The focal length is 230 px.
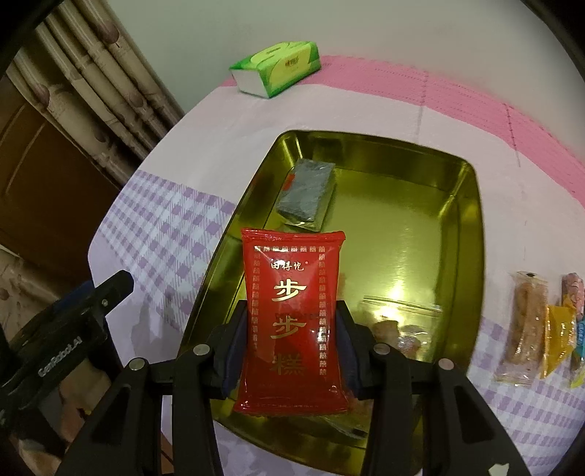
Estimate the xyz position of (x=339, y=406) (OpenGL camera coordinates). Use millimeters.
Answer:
(25, -78, -91)

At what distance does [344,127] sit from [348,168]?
0.247 feet

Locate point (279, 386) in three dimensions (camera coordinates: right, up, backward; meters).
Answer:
(-0.005, -0.068, -0.097)

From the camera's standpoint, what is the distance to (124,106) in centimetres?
55.5

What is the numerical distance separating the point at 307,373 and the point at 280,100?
34.8 centimetres

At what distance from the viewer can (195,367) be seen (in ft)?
0.22

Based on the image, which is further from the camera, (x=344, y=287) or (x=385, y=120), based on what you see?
(x=385, y=120)

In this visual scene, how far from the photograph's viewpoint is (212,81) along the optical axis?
54.8 centimetres

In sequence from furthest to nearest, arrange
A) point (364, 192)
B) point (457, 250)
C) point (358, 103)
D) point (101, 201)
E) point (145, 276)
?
point (101, 201), point (358, 103), point (145, 276), point (364, 192), point (457, 250)

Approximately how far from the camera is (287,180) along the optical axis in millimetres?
187

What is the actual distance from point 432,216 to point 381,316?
0.320ft

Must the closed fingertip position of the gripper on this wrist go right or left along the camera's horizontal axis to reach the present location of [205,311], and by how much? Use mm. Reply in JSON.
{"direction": "left", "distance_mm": 63}

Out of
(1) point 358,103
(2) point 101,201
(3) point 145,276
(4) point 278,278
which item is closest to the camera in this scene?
(4) point 278,278

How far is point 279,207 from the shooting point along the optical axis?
0.586 ft

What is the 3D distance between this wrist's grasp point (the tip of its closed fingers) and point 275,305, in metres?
0.02

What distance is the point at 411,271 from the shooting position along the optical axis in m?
0.16

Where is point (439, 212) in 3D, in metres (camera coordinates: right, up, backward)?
(0.132, 0.032, -0.167)

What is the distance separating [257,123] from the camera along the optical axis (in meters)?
0.28

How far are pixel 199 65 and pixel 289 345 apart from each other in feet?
2.60

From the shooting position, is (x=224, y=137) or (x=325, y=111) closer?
(x=325, y=111)

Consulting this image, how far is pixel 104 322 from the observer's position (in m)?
0.10

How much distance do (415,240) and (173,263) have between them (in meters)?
0.23

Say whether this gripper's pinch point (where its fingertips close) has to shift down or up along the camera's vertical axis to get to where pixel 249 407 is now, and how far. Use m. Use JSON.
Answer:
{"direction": "down", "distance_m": 0.043}

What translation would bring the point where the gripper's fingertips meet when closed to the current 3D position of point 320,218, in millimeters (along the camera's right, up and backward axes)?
(23, 62, -52)

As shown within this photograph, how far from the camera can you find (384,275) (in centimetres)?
16.3

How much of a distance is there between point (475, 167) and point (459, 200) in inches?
2.92
